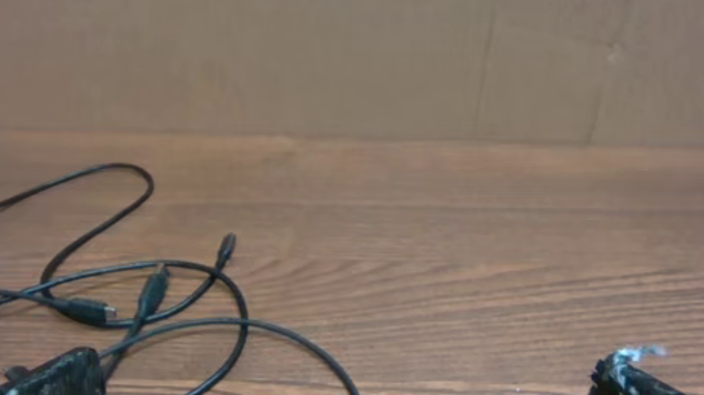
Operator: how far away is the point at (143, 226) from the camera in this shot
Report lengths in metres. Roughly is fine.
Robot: 0.44 m
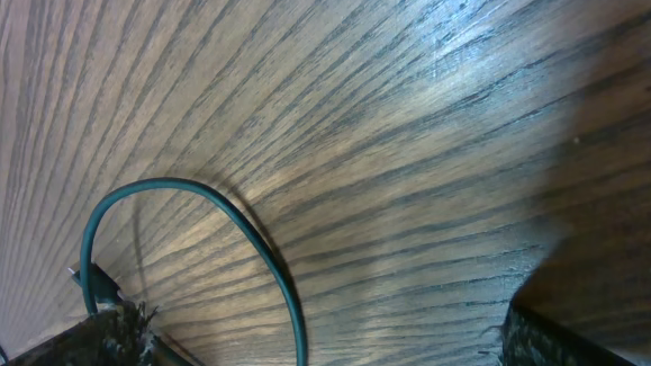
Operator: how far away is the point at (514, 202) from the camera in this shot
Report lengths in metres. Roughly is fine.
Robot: 0.08 m
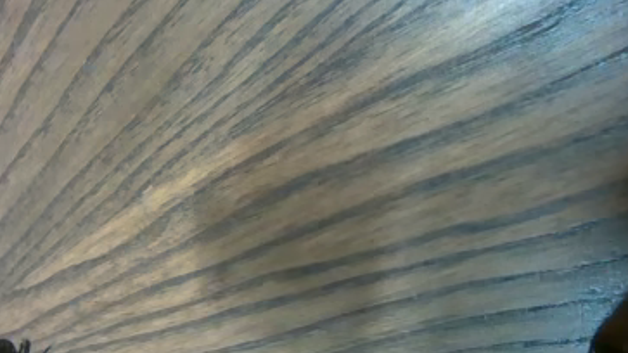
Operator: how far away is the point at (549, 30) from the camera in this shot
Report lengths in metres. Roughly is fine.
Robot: 0.08 m
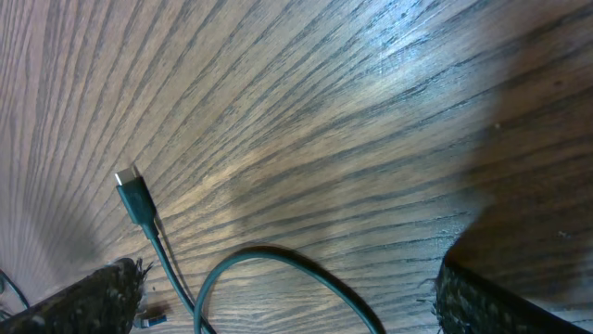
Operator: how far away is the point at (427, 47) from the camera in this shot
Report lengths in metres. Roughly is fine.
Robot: 0.08 m
